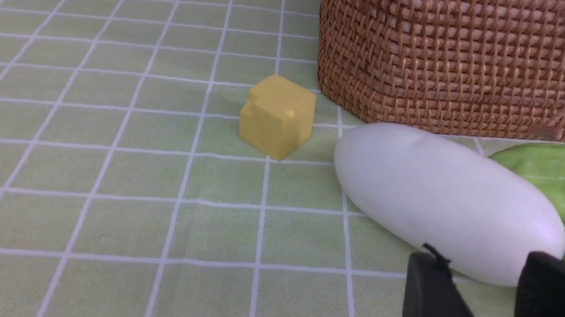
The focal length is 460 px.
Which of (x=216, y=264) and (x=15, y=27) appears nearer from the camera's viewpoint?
(x=216, y=264)

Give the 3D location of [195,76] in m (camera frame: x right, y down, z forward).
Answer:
(-0.064, -0.061, 0.349)

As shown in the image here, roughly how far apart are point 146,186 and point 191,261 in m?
0.059

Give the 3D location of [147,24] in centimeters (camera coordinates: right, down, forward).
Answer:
(-11.2, -11.2, 39.7)

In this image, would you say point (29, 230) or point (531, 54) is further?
point (531, 54)

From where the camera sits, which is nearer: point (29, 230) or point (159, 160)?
point (29, 230)

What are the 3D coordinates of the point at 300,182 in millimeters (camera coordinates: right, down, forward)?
(11, 14, 277)

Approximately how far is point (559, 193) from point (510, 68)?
0.085 m

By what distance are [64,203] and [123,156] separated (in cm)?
4.4

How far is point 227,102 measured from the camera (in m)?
0.329

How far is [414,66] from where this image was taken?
279 millimetres

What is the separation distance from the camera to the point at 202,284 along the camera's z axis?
225 millimetres

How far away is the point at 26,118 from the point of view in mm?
303

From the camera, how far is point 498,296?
22.8cm

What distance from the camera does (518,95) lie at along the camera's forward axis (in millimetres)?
289

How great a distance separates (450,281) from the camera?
0.095 m

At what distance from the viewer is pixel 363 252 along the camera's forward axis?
0.797 ft

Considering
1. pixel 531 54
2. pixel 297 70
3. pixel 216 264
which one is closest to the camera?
pixel 216 264

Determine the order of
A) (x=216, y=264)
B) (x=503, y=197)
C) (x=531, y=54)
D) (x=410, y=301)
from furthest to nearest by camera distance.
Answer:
(x=531, y=54) > (x=216, y=264) > (x=503, y=197) > (x=410, y=301)

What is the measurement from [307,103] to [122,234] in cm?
12.6

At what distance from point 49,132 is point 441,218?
0.776 ft

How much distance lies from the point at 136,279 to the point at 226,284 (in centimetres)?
4.3

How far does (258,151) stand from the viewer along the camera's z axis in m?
0.294
